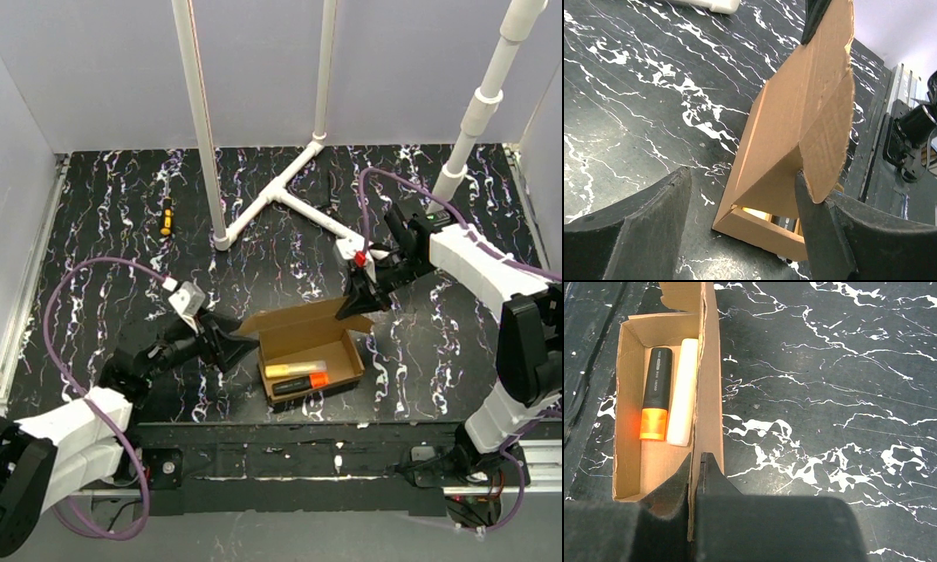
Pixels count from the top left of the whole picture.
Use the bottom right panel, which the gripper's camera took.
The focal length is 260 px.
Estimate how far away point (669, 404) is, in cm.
27.7
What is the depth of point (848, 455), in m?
0.263
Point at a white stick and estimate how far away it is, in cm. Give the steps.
Pixel: (682, 392)
Endpoints: (676, 445), (692, 339)
Size in pixels = sqrt((692 - 676)^2 + (445 - 339)^2) = 107 px
True size: about 11.1 cm
Depth = focal length * true size / size in pixels = 260 * 11.1 / 107 = 27.0 cm
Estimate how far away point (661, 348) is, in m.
0.278
